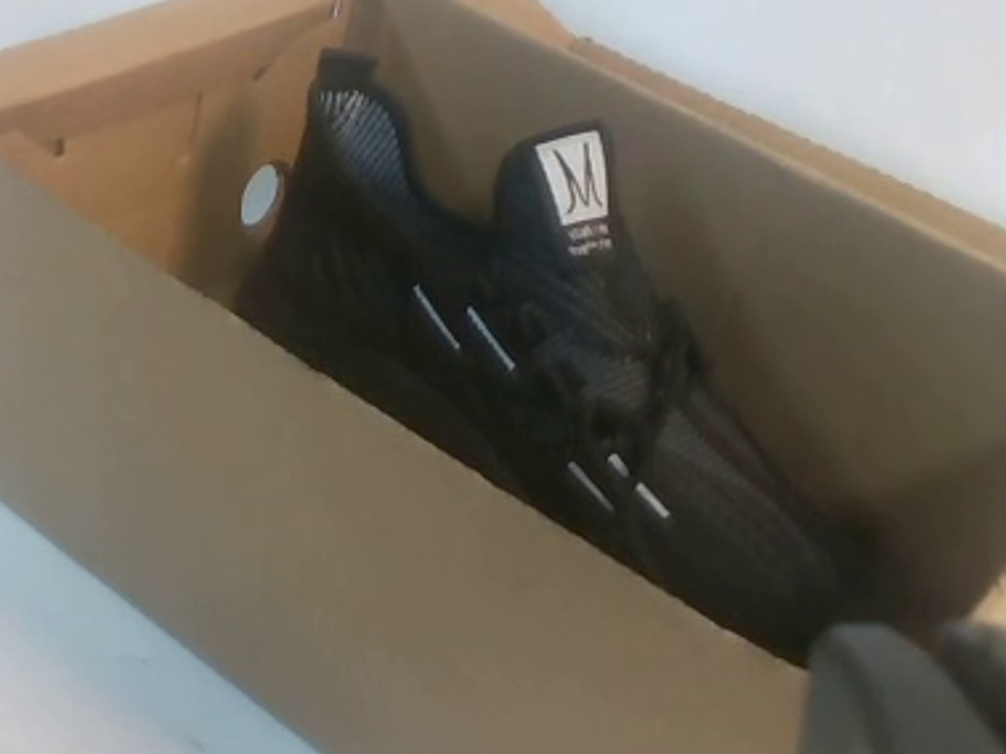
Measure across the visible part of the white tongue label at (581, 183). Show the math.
Actual span ≈ 2.9 cm
Edges: (565, 136), (594, 221)
Span in the image = √((594 - 565)² + (221 - 136)²) = 90 px
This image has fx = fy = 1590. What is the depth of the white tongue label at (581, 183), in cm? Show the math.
Distance from the camera = focal length · actual span / span in the image = 1590 · 2.9 / 90 = 51.2 cm
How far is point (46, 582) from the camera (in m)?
0.489
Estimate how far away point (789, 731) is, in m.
0.326
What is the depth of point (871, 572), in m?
0.559
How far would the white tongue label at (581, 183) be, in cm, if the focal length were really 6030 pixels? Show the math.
Distance from the camera = focal length · actual span / span in the image = 6030 · 2.9 / 90 = 194.3 cm
